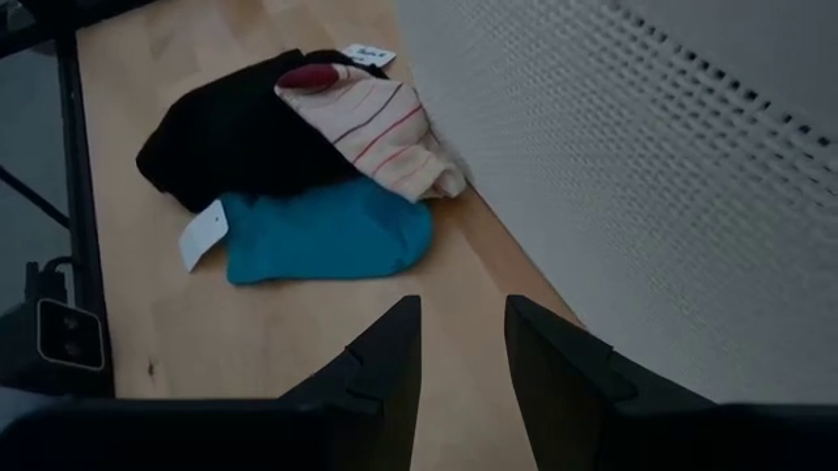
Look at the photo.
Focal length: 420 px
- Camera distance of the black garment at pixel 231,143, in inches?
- about 12.3 inches
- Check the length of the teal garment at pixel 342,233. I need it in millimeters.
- about 154 millimeters
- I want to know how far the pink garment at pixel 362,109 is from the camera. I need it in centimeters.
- about 31.7 centimeters
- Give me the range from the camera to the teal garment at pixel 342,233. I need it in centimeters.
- about 30.6 centimeters
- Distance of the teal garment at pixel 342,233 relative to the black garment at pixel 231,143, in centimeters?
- about 10.8 centimeters
